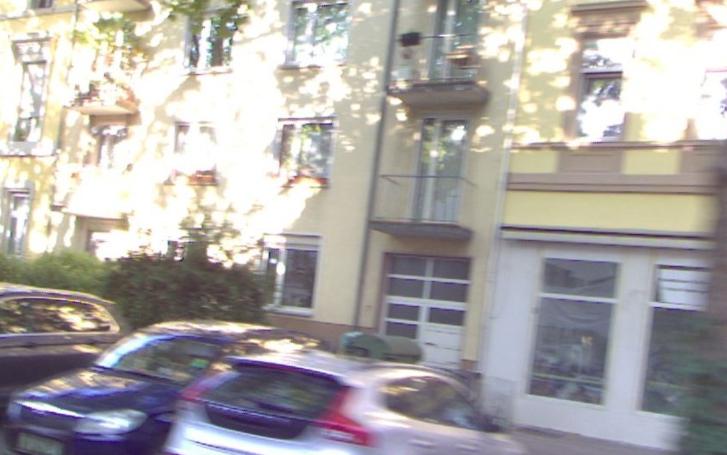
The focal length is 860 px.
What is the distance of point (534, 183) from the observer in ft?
58.4

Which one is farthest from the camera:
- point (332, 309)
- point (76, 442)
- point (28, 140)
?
point (28, 140)

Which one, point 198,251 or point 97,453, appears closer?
point 97,453

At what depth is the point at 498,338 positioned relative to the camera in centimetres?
1766

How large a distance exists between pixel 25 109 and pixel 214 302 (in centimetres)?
1338

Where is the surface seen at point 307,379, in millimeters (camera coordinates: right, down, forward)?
(-396, 1029, 5946)

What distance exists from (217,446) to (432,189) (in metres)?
13.8

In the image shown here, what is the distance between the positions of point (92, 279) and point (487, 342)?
8.46 meters

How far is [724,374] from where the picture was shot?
5.21 m

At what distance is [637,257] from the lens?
54.0ft

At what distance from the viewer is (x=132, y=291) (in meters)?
18.1

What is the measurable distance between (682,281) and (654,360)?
1498mm

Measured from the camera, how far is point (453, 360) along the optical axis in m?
18.4

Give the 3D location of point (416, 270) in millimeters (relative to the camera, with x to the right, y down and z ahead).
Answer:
(1197, 930, 19268)

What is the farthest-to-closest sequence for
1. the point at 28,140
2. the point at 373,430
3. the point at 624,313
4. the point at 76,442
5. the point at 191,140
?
the point at 28,140 > the point at 191,140 > the point at 624,313 > the point at 76,442 > the point at 373,430

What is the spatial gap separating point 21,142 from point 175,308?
12.1 metres

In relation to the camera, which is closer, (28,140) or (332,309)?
(332,309)

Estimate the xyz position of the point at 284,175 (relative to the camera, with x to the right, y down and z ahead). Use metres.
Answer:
(-1.95, -1.21, 21.67)

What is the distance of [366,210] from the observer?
1989cm

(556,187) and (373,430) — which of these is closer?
(373,430)

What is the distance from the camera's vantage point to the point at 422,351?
18.7 meters

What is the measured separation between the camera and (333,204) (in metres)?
20.3

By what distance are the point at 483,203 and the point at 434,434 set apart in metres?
12.3
